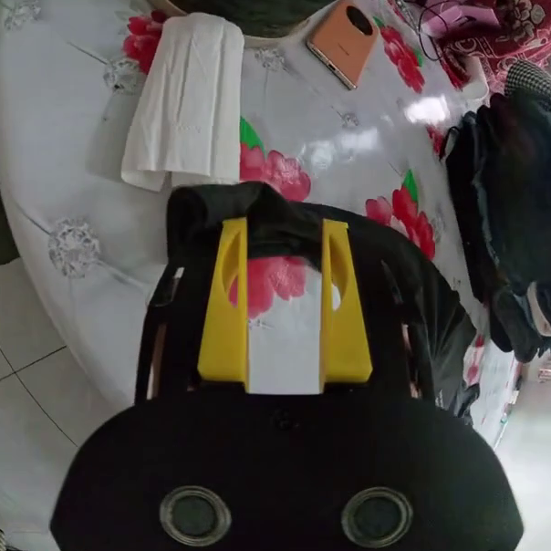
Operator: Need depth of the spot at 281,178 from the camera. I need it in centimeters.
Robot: Around 21.6 centimeters
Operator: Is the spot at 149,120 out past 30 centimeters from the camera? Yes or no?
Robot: No
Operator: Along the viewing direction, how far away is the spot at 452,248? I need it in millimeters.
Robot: Around 430 millimeters
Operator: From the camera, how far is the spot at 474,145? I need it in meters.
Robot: Around 0.393 meters
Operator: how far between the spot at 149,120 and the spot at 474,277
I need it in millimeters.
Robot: Around 675 millimeters
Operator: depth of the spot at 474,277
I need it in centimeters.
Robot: Around 50.1 centimeters
